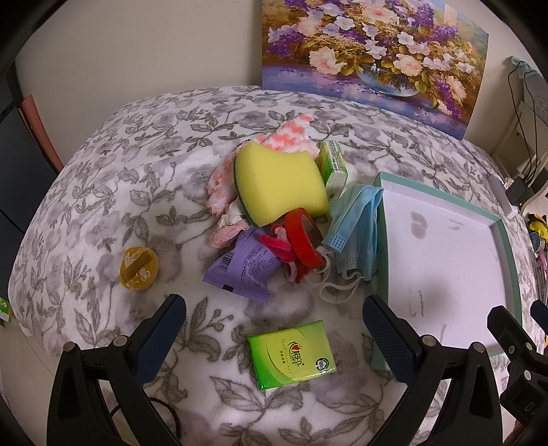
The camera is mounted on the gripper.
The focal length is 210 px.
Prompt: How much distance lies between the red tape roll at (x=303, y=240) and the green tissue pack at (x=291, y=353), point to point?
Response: 9.3 cm.

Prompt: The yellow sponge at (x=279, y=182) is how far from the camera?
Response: 17.9 cm.

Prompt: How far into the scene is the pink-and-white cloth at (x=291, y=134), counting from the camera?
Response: 22.5 cm.

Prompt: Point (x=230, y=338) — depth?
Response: 17.3 cm.

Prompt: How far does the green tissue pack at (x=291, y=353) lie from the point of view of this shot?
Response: 14.5 cm.

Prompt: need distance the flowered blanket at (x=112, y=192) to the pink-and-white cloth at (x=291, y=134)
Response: 28.9 cm.

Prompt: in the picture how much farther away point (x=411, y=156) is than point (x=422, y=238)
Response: 8.8 cm.

